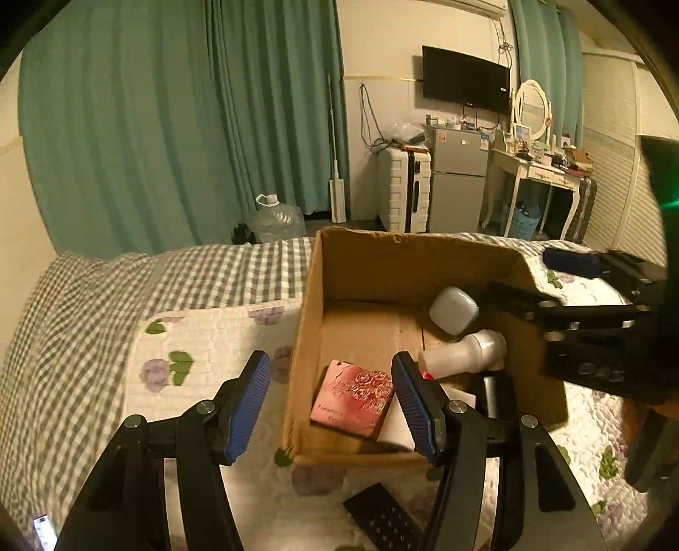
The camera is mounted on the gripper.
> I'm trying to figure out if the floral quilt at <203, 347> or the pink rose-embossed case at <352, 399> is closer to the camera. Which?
The pink rose-embossed case is nearer.
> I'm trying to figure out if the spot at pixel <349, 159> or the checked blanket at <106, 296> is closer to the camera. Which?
The checked blanket at <106, 296> is nearer.
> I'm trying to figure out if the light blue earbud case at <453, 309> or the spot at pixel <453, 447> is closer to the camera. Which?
The spot at pixel <453, 447> is nearer.
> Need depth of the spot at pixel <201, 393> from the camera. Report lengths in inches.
Maybe 9.5in.
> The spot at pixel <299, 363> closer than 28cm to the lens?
Yes.
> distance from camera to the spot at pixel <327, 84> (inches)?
Maybe 58.9in.
